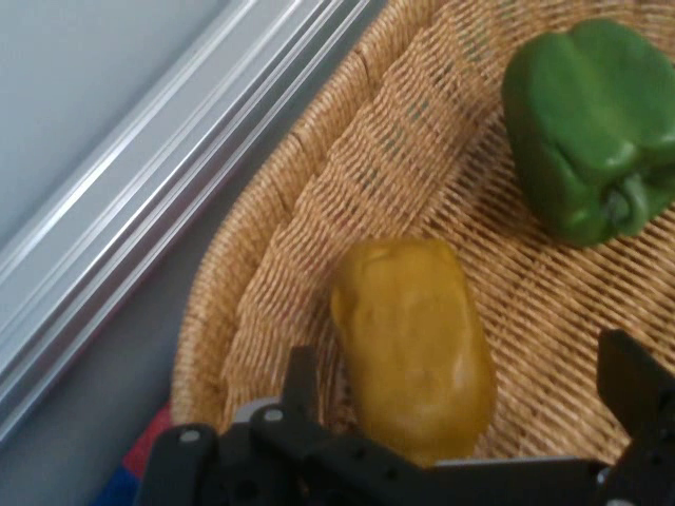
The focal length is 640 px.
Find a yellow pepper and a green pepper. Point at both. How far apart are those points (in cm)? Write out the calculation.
Yellow pepper: at (420, 368), depth ≈ 23.2 cm
Green pepper: at (589, 90), depth ≈ 25.1 cm
Gap in the image plane ≈ 12.6 cm
Depth gap = 25.1 - 23.2 = 1.9 cm
Total distance = sqrt(gap in the image plane^2 + depth gap^2) = sqrt(12.6^2 + 1.9^2) = 12.7 cm
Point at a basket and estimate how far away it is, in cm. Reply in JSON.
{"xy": [397, 152], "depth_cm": 30.2}
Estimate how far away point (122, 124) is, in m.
0.34
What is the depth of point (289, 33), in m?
0.35
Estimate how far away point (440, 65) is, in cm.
30.9
